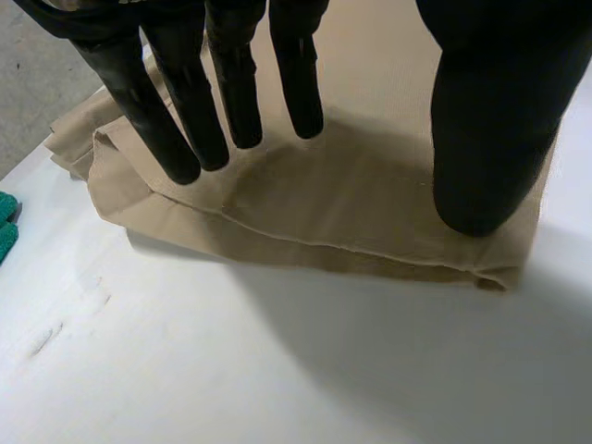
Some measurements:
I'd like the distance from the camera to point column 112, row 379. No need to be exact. Approximately 17 cm.
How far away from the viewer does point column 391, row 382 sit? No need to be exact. Approximately 12 cm.
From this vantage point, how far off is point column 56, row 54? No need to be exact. Approximately 62 cm.
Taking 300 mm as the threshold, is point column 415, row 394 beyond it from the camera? No.
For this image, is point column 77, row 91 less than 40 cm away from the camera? No.
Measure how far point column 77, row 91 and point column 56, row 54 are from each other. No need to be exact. Approximately 6 cm.
